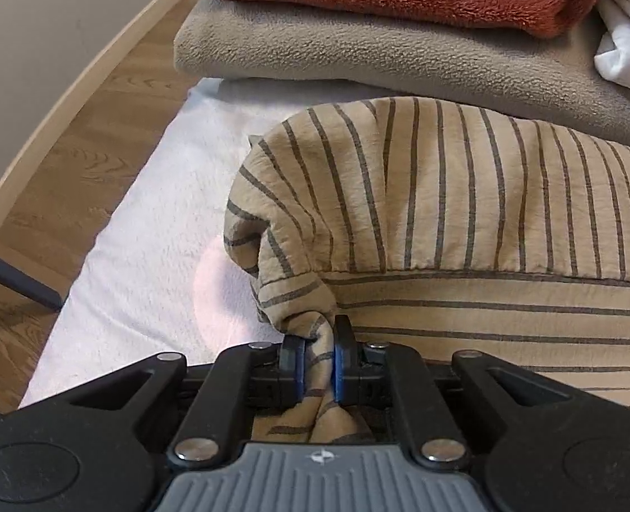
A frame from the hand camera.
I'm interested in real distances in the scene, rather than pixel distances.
What's the as-the-crow-flies distance from point [62, 333] to point [242, 87]? A rough figure will do.
Approx. 0.17 m

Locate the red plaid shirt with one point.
Not in view

How far is it from point [73, 162] over to the wood floor at [55, 166]? A rough figure will do.
Approx. 0.06 m

Point [403, 90] from the flat grey-tan blanket at [376, 48], distance? A rough figure will do.
Approx. 0.03 m

Along the viewing direction, how far away is the striped shirt at [486, 245]? A rough figure will do.
Approx. 0.14 m

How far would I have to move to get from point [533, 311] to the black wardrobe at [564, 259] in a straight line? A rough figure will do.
Not in this picture

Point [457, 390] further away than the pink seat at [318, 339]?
Not visible

